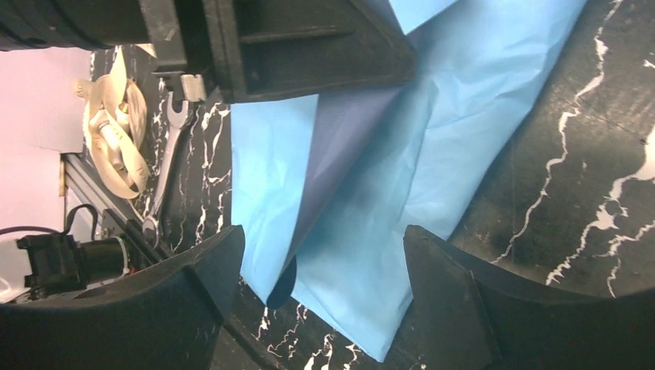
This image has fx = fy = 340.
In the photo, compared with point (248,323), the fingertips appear higher.
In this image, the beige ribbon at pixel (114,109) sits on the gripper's left.
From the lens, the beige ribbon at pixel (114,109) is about 450 mm away.
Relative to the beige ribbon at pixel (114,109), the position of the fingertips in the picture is lower.
